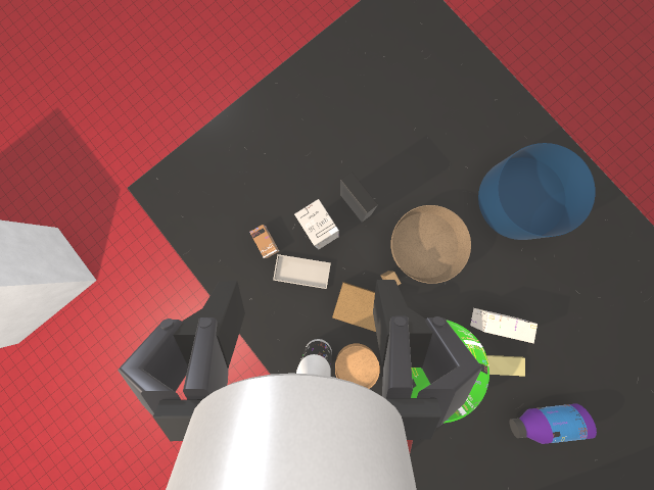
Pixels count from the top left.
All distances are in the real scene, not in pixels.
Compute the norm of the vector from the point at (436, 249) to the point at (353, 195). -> 0.22 m
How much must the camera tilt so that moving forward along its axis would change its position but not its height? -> 86 degrees
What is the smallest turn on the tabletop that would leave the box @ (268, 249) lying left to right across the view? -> 61 degrees
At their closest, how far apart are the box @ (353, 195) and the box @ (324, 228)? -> 0.05 m
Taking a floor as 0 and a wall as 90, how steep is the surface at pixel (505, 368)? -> 0 degrees
